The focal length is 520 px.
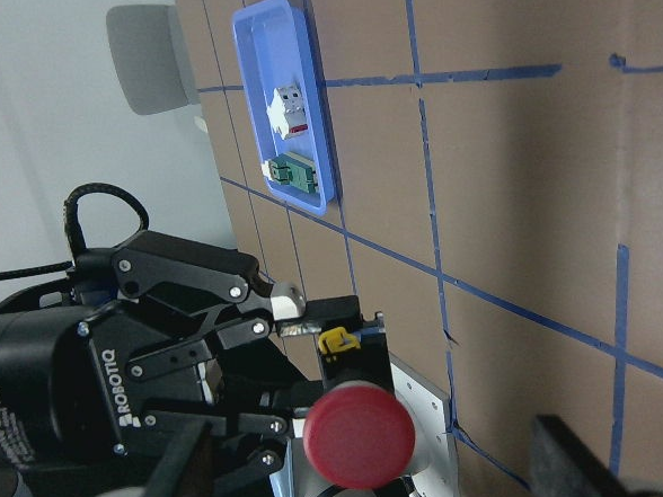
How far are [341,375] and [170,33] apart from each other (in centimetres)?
208.8

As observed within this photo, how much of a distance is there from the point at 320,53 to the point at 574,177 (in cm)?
43.0

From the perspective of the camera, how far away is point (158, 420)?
0.807 feet

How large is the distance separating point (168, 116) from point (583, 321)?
1990mm

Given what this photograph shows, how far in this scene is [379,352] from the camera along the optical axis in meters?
0.25

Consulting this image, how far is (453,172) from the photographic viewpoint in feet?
1.84

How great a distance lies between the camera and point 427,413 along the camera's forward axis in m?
0.78

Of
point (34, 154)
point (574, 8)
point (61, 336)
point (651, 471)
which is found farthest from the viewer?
point (34, 154)

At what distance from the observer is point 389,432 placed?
214 millimetres

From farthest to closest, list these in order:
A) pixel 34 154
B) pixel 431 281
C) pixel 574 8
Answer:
pixel 34 154
pixel 431 281
pixel 574 8

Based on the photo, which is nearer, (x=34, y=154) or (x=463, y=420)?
(x=463, y=420)

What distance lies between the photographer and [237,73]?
3.478 feet

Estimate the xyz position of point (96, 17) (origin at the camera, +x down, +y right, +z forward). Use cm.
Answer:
(-84.9, -86.3, 189.4)

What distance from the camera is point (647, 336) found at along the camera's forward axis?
41.6cm

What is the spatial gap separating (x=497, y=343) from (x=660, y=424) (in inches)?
7.26

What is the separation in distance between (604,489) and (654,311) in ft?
1.15

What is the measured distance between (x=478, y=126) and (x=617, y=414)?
29.4cm

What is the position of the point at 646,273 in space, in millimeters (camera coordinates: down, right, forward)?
(19, 242, 399)

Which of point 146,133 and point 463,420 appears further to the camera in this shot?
point 146,133

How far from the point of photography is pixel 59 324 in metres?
0.23

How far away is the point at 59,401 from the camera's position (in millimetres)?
222

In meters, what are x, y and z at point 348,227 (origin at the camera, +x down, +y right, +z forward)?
(-0.034, 0.028, 0.836)

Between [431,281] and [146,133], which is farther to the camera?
[146,133]
